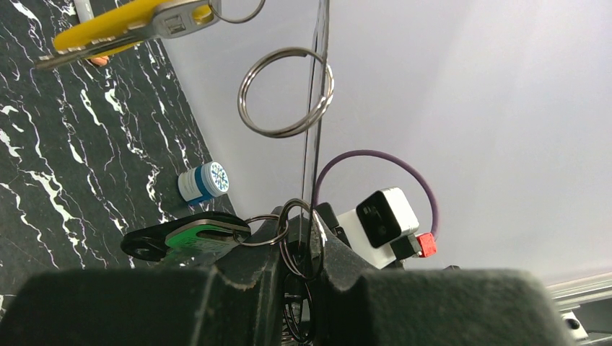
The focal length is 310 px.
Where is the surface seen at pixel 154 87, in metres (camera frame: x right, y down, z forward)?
(-0.279, -0.170, 0.594)

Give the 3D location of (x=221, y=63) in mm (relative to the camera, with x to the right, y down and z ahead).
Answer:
(-184, -261, 723)

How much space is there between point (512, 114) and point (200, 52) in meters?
0.710

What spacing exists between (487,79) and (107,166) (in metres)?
0.726

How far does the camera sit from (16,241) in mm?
287

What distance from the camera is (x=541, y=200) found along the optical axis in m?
0.691

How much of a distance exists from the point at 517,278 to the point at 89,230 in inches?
16.97

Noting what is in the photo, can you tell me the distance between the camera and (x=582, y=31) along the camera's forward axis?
0.614 m

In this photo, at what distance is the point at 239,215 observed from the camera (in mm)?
797

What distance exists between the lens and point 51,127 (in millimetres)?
361

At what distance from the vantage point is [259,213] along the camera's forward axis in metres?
0.790

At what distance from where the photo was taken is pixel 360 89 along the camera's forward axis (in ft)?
2.281

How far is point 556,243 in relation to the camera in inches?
27.84

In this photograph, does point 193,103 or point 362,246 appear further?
point 193,103

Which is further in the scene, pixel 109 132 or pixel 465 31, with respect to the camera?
pixel 465 31

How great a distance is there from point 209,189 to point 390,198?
376 mm

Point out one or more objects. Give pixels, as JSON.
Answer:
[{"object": "keyring", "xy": [318, 108]}, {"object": "green-headed key", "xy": [203, 236]}, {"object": "yellow-headed key", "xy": [108, 30]}, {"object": "empty split ring", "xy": [285, 92]}]

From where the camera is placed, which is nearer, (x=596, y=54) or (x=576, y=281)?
(x=596, y=54)
